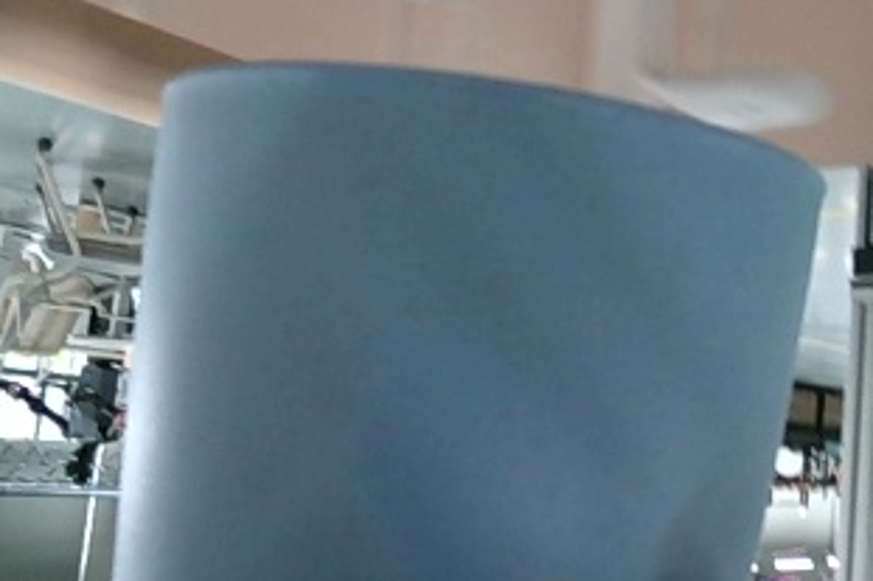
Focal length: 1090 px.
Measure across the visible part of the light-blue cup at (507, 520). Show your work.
True span ≈ 6.3 cm
Endpoints: (123, 479), (754, 547)
Span in pixels = √((754 - 123)² + (547 - 479)²) = 635 px
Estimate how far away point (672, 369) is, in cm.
9.7
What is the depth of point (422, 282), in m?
0.090
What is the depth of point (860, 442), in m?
1.378
